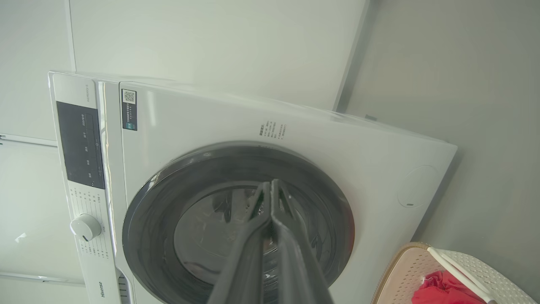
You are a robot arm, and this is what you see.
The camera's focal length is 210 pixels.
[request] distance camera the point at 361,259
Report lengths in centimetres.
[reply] Somewhere near 55.0 cm.
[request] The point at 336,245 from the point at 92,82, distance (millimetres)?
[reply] That's roughly 574 mm.
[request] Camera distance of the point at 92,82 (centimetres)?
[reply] 32.8 cm or so.
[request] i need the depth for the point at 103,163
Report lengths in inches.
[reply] Close to 15.0 in.
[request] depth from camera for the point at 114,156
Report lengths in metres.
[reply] It's about 0.374 m away.
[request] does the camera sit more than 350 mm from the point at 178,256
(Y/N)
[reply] Y.
